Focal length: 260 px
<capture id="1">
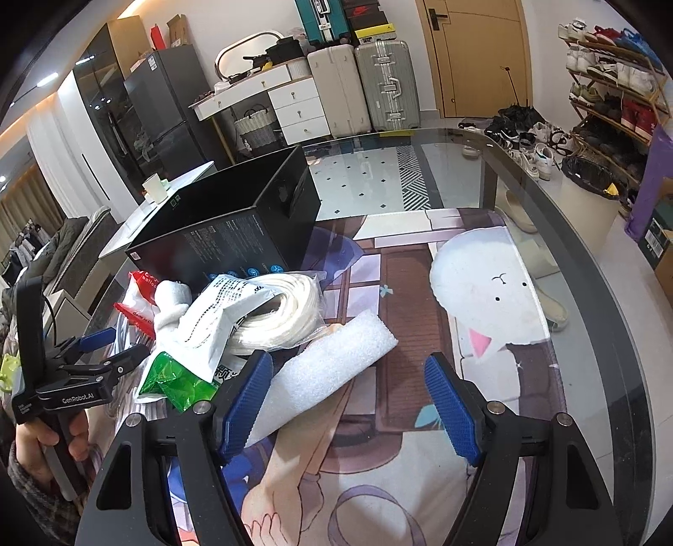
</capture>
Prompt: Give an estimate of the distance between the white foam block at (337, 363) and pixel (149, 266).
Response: 220 mm

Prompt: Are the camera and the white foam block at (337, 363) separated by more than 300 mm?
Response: Nope.

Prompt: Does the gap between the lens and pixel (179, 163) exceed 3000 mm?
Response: Nope.

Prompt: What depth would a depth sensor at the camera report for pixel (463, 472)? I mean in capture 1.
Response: Its depth is about 93 mm.

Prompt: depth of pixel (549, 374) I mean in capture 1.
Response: The camera is 109 mm from pixel (549, 374).

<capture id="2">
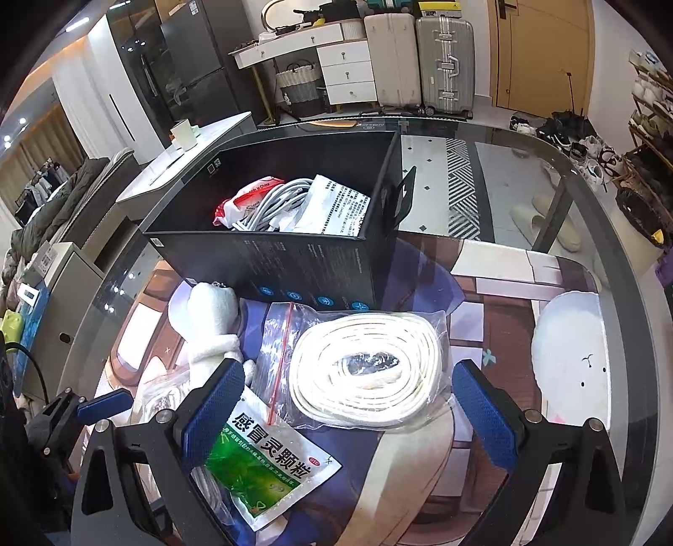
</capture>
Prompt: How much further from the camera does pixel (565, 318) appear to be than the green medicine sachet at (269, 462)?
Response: Around 26 mm, I think.

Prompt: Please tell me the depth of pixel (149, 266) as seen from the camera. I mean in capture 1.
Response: It's about 200 mm away.

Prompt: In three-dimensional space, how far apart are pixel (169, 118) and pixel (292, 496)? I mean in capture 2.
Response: Straight line: 2990 mm.

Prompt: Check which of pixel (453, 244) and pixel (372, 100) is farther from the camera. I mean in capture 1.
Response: It's pixel (372, 100).

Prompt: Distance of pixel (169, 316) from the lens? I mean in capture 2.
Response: The depth is 195 mm.

